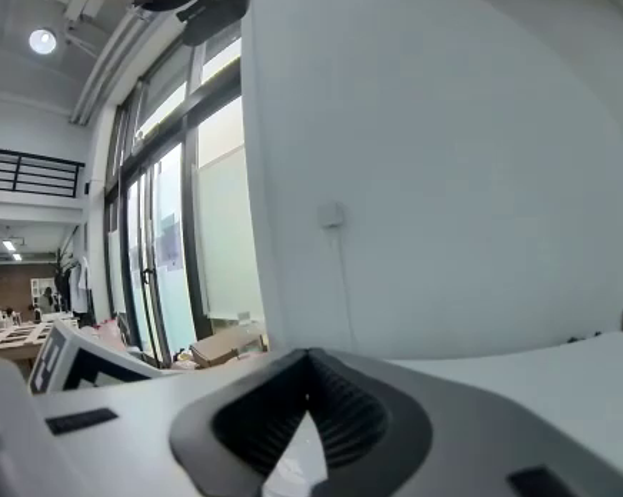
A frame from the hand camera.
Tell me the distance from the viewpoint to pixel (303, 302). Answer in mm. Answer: It's roughly 836 mm from the lens.
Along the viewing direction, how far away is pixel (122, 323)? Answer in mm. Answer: That's 2403 mm.
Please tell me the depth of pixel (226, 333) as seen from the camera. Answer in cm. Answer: 90.6 cm, roughly.
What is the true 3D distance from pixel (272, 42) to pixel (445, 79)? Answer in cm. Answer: Roughly 94.3 cm in a straight line.
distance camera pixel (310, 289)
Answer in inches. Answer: Close to 32.4 in.
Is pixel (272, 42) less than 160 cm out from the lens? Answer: yes
